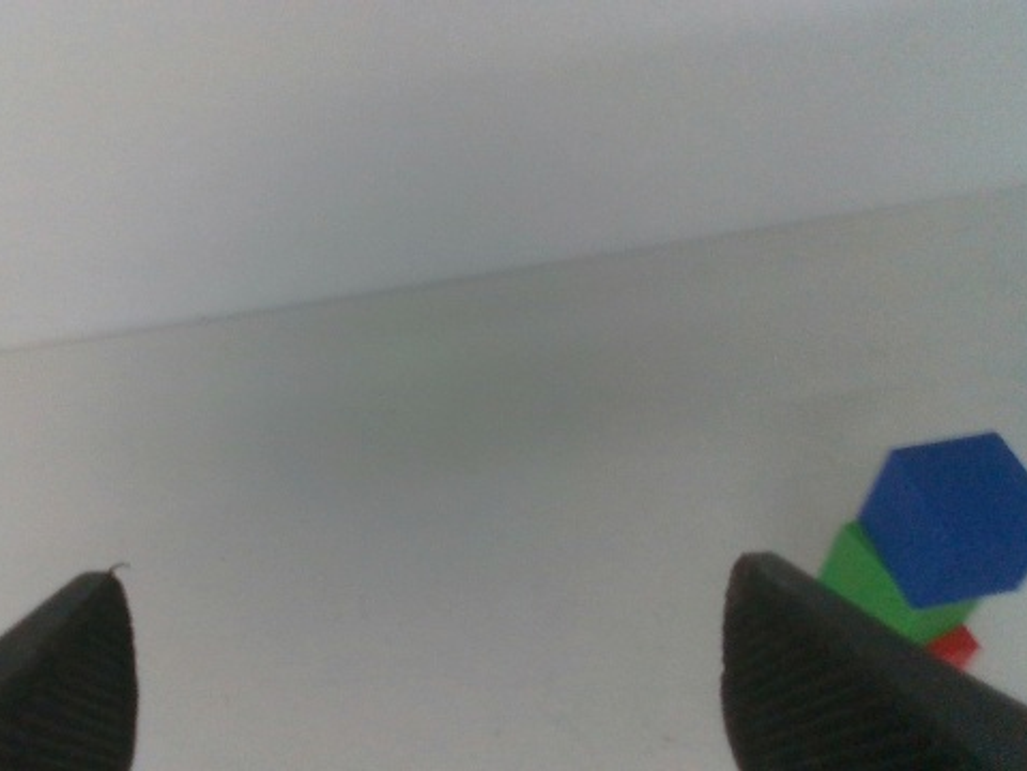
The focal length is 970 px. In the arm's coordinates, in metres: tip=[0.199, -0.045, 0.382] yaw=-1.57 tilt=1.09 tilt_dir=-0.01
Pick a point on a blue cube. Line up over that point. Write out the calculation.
Blue cube: pixel (966, 515)
Spot straight below the gripper: below the picture
Gap right in the picture ≈ 0.227 m
Gap up in the picture ≈ 0.163 m
Picture right, in the arm's axes = (cos(yaw), sin(yaw)) = (cos(-1.57), sin(-1.57)) = (0.001, -1.000)
Picture up, in the arm's axes = (-sin(yaw), cos(yaw)) = (1.000, 0.001)
Move = gap right × picture right + gap up × picture up = 0.227 × (0.001, -1.000) + 0.163 × (1.000, 0.001) = (0.163, -0.227) m
New position = tip + move = (0.199, -0.045) + (0.163, -0.227) = (0.362, -0.272) m
Distance to move = √(0.163² + (-0.227)²) = 0.279 m
Lined up before the move (within 0.02 m)? 0.279 ≥ 0.02, so no
